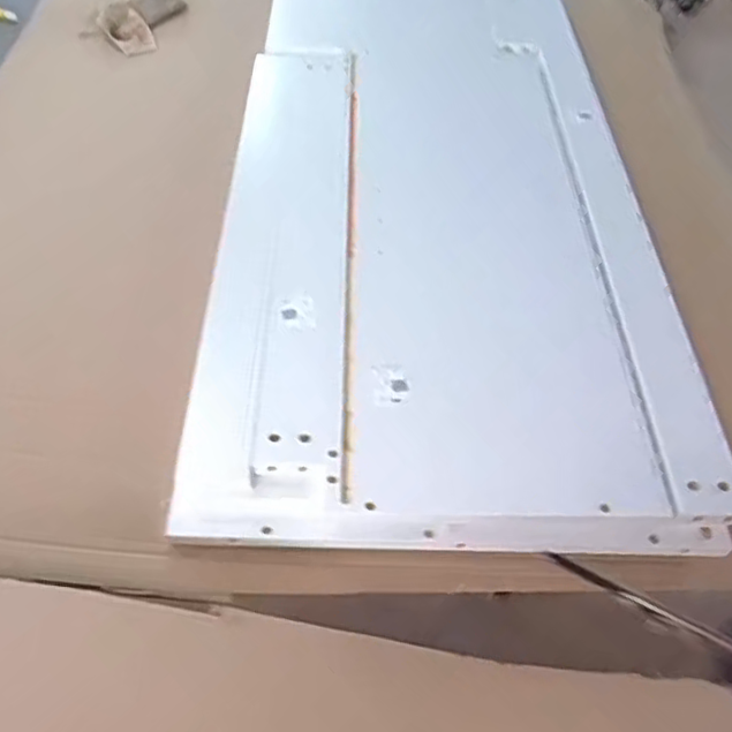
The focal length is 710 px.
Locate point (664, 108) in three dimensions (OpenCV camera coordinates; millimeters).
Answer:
(602, -513, 1469)

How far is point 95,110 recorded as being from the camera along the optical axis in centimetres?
118.3

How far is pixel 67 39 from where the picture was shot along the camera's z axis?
4.335 feet

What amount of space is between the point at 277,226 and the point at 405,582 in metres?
0.48

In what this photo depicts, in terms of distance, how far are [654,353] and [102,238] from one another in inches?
29.56

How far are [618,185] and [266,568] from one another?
695 mm

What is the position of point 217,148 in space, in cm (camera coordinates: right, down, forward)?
(-22.9, -33.2, 113.0)

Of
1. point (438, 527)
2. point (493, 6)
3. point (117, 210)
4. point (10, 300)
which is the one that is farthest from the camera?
point (493, 6)

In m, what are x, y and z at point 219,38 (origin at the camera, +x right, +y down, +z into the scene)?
(-0.251, -0.557, 1.278)

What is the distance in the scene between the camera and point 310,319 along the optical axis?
0.80 meters

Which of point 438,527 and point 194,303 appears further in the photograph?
point 194,303

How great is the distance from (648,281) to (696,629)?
0.47 m

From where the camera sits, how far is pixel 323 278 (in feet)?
2.75

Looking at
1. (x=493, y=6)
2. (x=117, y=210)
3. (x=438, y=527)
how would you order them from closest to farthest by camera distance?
1. (x=438, y=527)
2. (x=117, y=210)
3. (x=493, y=6)

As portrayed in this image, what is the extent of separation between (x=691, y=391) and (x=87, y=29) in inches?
47.66

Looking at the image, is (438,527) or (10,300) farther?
(10,300)

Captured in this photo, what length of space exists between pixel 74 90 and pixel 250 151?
383 mm

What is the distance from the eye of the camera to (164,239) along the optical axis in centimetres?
104.1

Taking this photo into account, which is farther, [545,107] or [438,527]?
[545,107]

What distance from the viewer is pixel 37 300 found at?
0.94 meters

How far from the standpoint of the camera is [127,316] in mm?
975

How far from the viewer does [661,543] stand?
2.191 feet

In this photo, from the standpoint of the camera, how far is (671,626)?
20.18 inches
